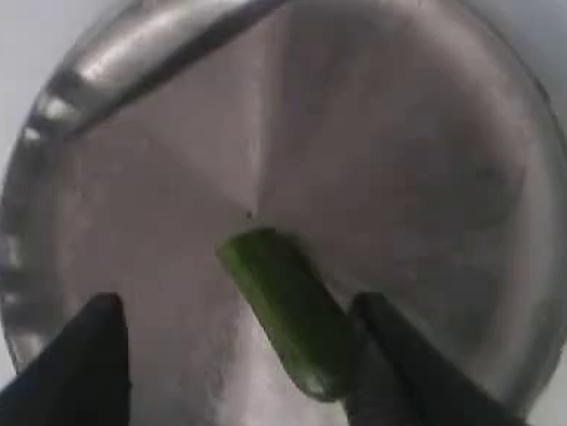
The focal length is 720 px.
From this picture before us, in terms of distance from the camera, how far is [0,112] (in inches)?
15.25

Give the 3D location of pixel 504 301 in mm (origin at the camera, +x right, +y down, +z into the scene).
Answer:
(82, 33, 285)

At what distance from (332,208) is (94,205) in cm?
12.0

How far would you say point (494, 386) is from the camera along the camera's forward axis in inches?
11.06

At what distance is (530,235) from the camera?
28.5 centimetres

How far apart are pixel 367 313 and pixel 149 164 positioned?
0.25 metres

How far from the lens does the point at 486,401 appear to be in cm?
8.6

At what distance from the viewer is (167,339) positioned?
330 mm

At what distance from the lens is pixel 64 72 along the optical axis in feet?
1.16

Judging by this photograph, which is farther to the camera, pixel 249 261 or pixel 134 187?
pixel 134 187

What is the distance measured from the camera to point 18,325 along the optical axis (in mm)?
351

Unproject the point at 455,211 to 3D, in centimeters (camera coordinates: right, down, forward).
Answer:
(6.8, -0.1, 29.7)

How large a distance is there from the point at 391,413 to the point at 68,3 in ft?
1.14

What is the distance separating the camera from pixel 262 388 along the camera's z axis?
31.3 cm

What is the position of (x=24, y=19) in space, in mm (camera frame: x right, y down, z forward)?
(-146, -108, 393)

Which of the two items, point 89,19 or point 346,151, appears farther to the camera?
point 89,19

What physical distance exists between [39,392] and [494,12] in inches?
10.54

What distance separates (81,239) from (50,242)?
0.053 feet

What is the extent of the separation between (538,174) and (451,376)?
0.21 m

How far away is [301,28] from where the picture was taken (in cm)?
32.9
